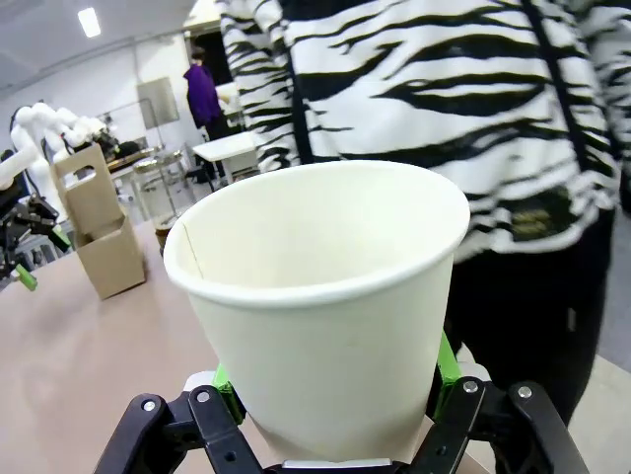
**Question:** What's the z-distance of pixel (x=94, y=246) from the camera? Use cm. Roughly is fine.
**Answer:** 47 centimeters

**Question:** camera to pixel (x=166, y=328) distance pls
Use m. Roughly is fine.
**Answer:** 0.40 meters

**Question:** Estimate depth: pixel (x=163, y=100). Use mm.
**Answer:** 5597 millimeters

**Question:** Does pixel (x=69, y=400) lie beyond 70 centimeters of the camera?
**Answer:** No

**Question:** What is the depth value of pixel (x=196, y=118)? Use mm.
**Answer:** 3842 millimeters

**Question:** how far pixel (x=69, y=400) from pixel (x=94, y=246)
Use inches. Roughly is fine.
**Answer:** 9 inches

